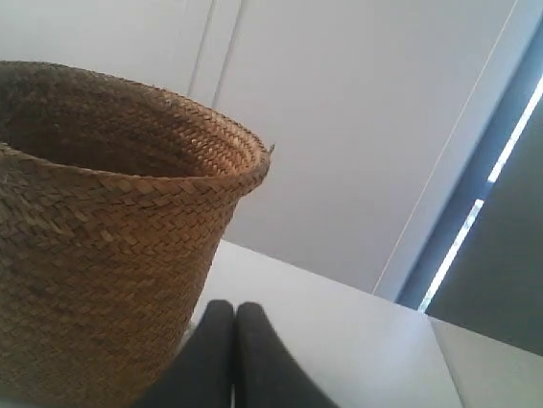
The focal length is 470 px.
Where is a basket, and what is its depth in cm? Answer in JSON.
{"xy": [92, 187], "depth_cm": 27.1}
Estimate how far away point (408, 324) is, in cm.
72.8
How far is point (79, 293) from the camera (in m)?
0.334
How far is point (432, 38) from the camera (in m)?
0.955
